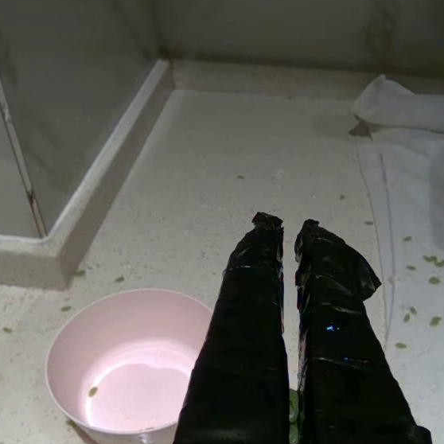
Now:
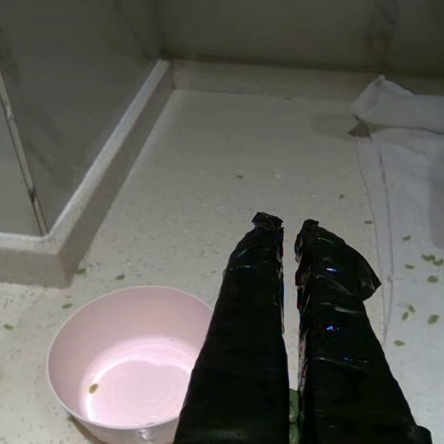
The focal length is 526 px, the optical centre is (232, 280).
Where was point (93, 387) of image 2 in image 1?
[92, 391]
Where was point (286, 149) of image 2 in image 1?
[286, 149]
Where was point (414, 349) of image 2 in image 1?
[416, 352]
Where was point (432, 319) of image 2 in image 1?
[434, 321]
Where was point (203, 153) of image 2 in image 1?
[203, 154]
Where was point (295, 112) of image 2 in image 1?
[296, 112]
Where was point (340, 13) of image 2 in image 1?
[341, 12]
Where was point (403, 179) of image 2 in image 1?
[404, 179]
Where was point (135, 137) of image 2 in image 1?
[135, 137]
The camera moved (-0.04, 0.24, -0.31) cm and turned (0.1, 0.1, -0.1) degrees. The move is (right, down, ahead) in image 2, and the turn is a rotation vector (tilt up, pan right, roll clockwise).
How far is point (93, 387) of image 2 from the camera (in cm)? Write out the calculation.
In image 1: (92, 391)
Lens distortion: small
Corrected for the turn = (92, 391) rotated by (-0.1, -0.1, 0.1) degrees = (91, 392)
Disparity in y = 392 - 387 = 5 px, too small to triangulate
Depth by eye ≈ 36.3 cm
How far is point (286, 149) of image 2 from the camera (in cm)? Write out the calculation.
In image 1: (286, 149)
Lens distortion: small
Corrected for the turn = (286, 149) rotated by (-0.1, -0.1, 0.1) degrees = (285, 150)
Disparity in x = 285 - 286 = -1 px, too small to triangulate
Depth by eye ≈ 61.3 cm
